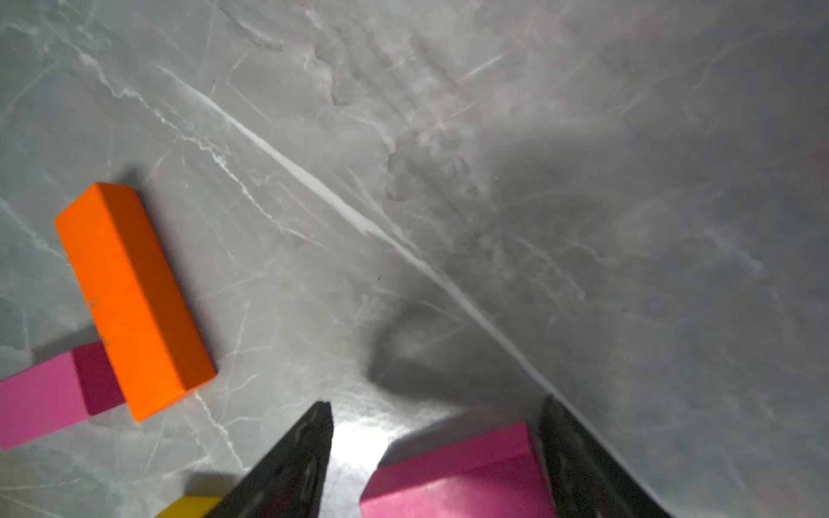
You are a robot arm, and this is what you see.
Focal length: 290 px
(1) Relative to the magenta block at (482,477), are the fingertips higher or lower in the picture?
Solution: Higher.
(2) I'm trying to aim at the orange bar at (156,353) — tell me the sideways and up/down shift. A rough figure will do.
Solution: Left by 11 centimetres and up by 0 centimetres.
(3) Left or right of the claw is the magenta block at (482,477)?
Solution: Right.
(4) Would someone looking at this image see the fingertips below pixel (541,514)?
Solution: No.
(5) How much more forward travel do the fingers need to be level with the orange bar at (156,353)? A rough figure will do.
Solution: 2 centimetres.
